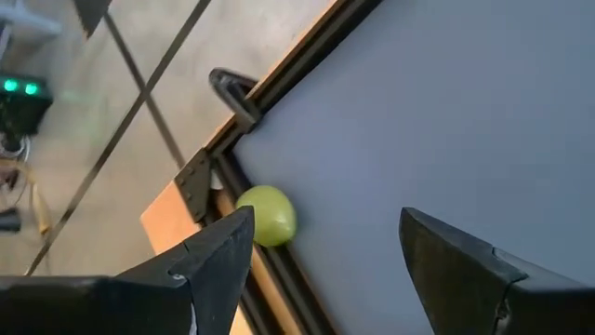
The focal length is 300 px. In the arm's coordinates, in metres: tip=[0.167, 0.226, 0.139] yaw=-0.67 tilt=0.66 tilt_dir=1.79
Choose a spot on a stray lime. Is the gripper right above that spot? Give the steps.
Stray lime: pixel (267, 216)
Going straight down, the gripper lands at: (410, 201)
Error right in the image ≈ -0.106 m
Error up in the image ≈ -0.013 m
Image right, in the arm's axes = (cos(yaw), sin(yaw)) = (cos(-0.67), sin(-0.67)) = (0.784, -0.621)
Image up, in the arm's axes = (-sin(yaw), cos(yaw)) = (0.621, 0.784)
Move = error right · image right + error up · image up = -0.106 · (0.784, -0.621) + (-0.013) · (0.621, 0.784) = (-0.091, 0.056) m
New position = tip + move = (0.167, 0.226) + (-0.091, 0.056) = (0.076, 0.282) m
Length of the move = √((-0.091)² + 0.056²) = 0.107 m
Lined up (within 0.02 m)? 0.107 ≥ 0.02, so no
